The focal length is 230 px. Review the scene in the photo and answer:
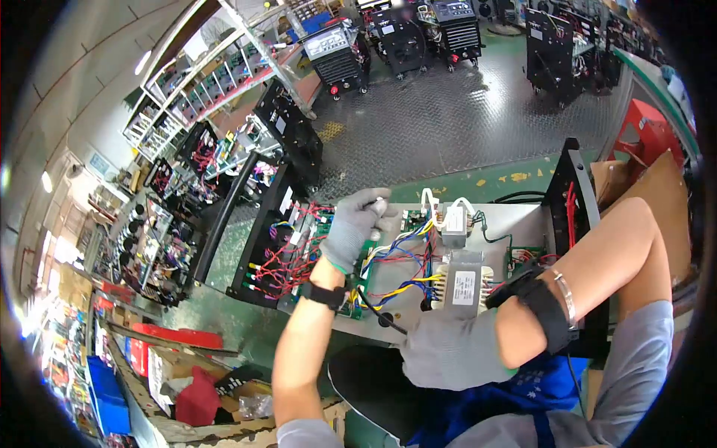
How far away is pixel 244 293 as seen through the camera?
1.267 feet

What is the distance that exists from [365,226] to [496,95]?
1.451 m

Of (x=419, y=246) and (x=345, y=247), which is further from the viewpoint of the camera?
(x=419, y=246)

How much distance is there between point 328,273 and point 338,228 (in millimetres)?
63

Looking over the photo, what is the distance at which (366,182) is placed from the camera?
115.9 cm

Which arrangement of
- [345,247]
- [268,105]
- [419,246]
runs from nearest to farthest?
[345,247] → [419,246] → [268,105]

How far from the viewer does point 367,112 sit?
4.787 feet

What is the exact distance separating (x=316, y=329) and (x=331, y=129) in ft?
4.781

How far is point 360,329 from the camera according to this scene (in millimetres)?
412

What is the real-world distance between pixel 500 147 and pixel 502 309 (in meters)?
1.078

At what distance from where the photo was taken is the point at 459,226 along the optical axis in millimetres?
389

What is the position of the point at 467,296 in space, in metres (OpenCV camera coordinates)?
(0.160, 0.116, 0.286)

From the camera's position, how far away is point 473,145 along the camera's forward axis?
3.300 ft

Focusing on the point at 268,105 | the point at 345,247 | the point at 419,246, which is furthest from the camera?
the point at 268,105

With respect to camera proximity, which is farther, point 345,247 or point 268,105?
point 268,105

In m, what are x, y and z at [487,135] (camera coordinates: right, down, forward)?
(0.699, -0.419, 1.013)

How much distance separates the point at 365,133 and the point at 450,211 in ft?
3.601

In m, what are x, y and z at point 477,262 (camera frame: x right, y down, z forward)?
(0.184, 0.071, 0.306)

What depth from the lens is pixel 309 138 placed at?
1127 mm

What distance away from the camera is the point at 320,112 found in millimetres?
1702

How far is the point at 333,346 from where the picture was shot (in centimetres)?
40.7

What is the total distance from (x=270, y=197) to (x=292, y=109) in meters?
0.742
